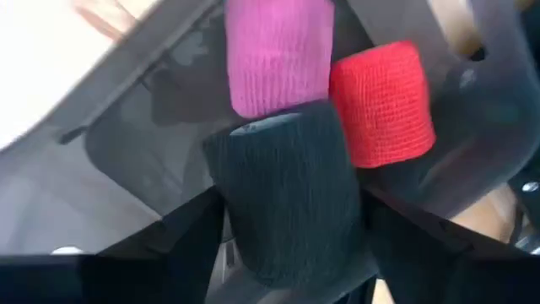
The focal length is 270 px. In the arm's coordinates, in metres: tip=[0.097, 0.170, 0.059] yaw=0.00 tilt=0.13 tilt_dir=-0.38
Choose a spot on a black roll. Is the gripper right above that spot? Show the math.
Black roll: at (287, 194)
Where the gripper would land: (294, 198)
Gap right in the image ≈ -0.006 m
Gap up in the image ≈ 0.014 m
Image right, in the arm's axes = (cos(yaw), sin(yaw)) = (cos(0.00), sin(0.00)) = (1.000, 0.000)
Image up, in the arm's axes = (-sin(yaw), cos(yaw)) = (0.000, 1.000)
Move = gap right · image right + gap up · image up = -0.006 · (1.000, 0.000) + 0.014 · (0.000, 1.000) = (-0.006, 0.014) m
Target = tip + move = (0.097, 0.170) + (-0.006, 0.014) = (0.091, 0.184) m
Length of the move = √((-0.006)² + 0.014²) = 0.015 m
Lined up (within 0.02 m)? 0.015 < 0.02, so yes
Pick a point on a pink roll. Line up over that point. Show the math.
Pink roll: at (278, 55)
Where the gripper would land: (294, 198)
Gap right in the image ≈ -0.006 m
Gap up in the image ≈ 0.054 m
Image right, in the arm's axes = (cos(yaw), sin(yaw)) = (cos(0.00), sin(0.00)) = (1.000, 0.000)
Image up, in the arm's axes = (-sin(yaw), cos(yaw)) = (0.000, 1.000)
Move = gap right · image right + gap up · image up = -0.006 · (1.000, 0.000) + 0.054 · (0.000, 1.000) = (-0.006, 0.054) m
Target = tip + move = (0.097, 0.170) + (-0.006, 0.054) = (0.091, 0.224) m
Length of the move = √((-0.006)² + 0.054²) = 0.054 m
Lined up before moving (within 0.02 m)? 0.054 ≥ 0.02, so no
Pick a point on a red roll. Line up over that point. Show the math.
Red roll: at (384, 100)
Where the gripper would land: (294, 198)
Gap right in the image ≈ 0.037 m
Gap up in the image ≈ 0.036 m
Image right, in the arm's axes = (cos(yaw), sin(yaw)) = (cos(0.00), sin(0.00)) = (1.000, 0.000)
Image up, in the arm's axes = (-sin(yaw), cos(yaw)) = (0.000, 1.000)
Move = gap right · image right + gap up · image up = 0.037 · (1.000, 0.000) + 0.036 · (0.000, 1.000) = (0.037, 0.036) m
Target = tip + move = (0.097, 0.170) + (0.037, 0.036) = (0.134, 0.206) m
Length of the move = √(0.037² + 0.036²) = 0.052 m
Lined up before moving (within 0.02 m)? 0.052 ≥ 0.02, so no
